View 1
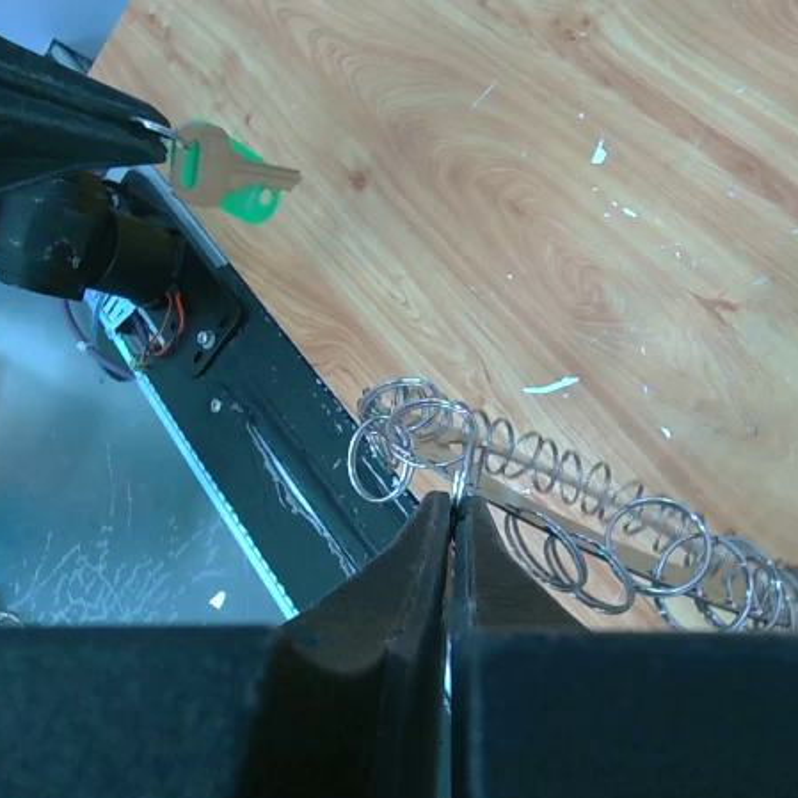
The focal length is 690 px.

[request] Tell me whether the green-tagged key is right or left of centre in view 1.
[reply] left
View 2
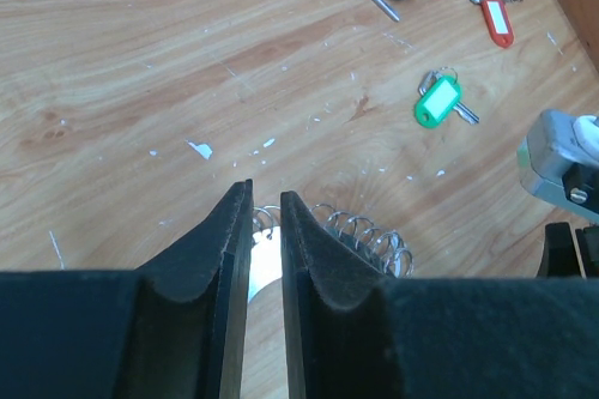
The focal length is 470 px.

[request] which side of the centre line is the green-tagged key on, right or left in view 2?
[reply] right
